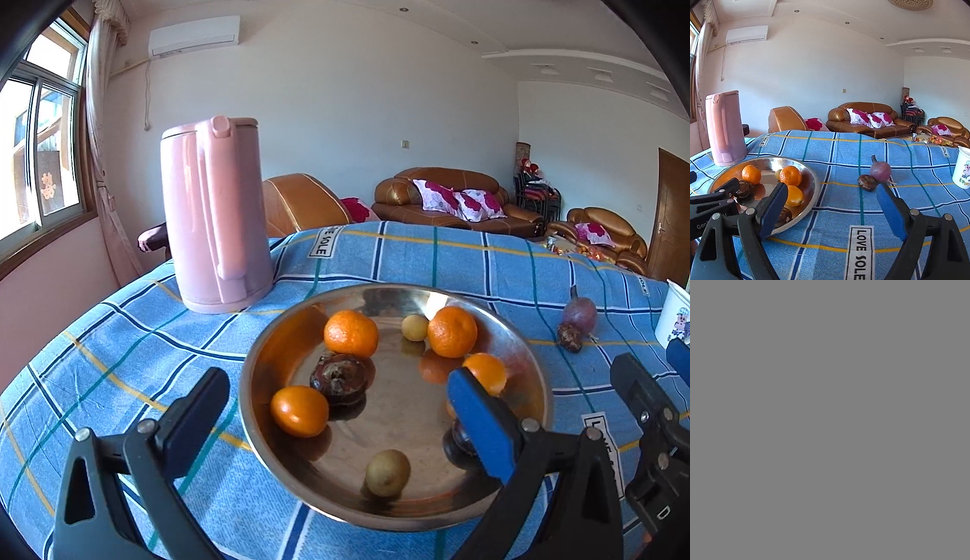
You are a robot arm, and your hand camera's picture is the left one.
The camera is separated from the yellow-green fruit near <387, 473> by 5.0 inches.
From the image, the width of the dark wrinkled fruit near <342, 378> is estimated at 1.7 inches.
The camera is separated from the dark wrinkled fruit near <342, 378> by 7.2 inches.
